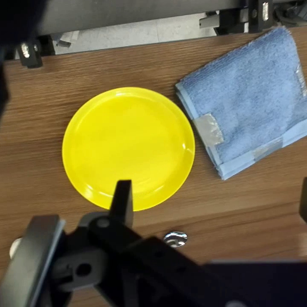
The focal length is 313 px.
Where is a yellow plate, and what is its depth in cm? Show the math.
Location: (127, 145)
Edge pixels: (62, 144), (195, 153)
Apparent span = sqrt((195 - 62)^2 + (153 - 144)^2) = 133 px
Physical span: about 18.6 cm
Distance from the camera = focal length * physical span / apparent span = 313 * 18.6 / 133 = 43.8 cm
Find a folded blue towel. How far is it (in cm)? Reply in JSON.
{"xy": [254, 97], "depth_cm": 43.1}
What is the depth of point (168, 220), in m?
0.513
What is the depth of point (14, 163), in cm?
42.8
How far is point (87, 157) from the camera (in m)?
0.440
